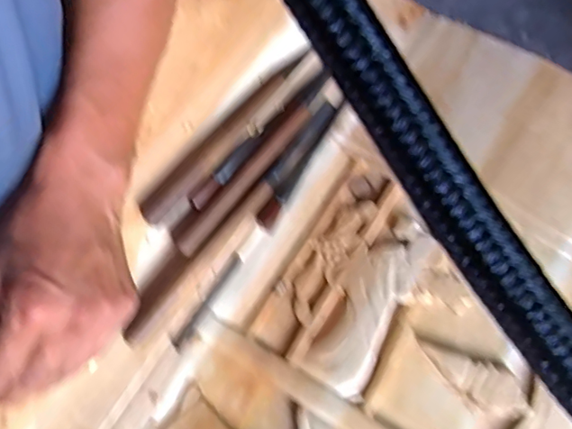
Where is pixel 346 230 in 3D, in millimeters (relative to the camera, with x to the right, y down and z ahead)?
(48, 12, 411)

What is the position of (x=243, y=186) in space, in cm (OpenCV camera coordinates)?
(-3.4, -2.3, 41.7)

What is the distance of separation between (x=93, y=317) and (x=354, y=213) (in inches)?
8.18

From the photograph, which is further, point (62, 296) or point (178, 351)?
point (178, 351)

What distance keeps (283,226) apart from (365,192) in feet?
0.24

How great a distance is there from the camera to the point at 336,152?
441 millimetres

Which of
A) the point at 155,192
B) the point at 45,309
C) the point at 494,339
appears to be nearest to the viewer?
the point at 45,309

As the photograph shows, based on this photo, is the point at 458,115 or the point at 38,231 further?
the point at 458,115

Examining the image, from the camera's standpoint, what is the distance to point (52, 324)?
30.4 cm

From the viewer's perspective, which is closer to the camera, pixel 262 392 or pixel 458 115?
pixel 262 392

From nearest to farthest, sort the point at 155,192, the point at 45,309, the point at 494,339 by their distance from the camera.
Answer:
1. the point at 45,309
2. the point at 494,339
3. the point at 155,192

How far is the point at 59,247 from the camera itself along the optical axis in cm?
32.4

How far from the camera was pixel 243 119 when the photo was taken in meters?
0.44

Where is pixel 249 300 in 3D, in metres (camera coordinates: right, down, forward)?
(-0.028, 0.067, 0.404)

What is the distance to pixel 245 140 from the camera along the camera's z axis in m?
0.44

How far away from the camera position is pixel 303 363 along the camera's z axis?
14.83 inches

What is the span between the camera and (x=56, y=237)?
0.33 metres

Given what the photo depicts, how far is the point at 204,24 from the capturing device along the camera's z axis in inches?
17.74

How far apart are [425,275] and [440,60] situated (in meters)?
0.20

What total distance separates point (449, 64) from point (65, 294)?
14.40 inches

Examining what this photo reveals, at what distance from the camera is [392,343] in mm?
372

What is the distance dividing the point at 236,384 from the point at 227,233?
112 millimetres

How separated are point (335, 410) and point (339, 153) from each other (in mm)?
205
